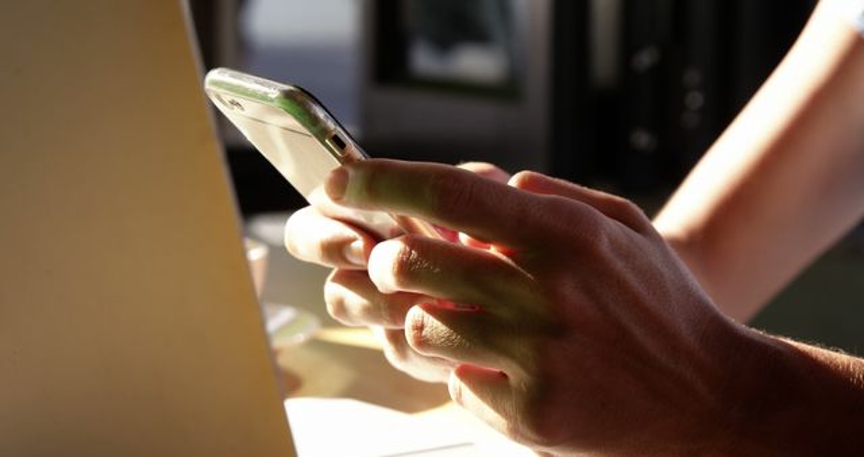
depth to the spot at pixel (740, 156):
96.2 centimeters
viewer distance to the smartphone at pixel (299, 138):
64.7 centimeters
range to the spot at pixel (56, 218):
63.7 centimeters
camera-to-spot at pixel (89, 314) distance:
64.5 centimeters
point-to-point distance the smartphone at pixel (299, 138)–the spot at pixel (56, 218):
9.4 centimeters
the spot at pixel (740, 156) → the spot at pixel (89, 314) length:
44.0 centimeters
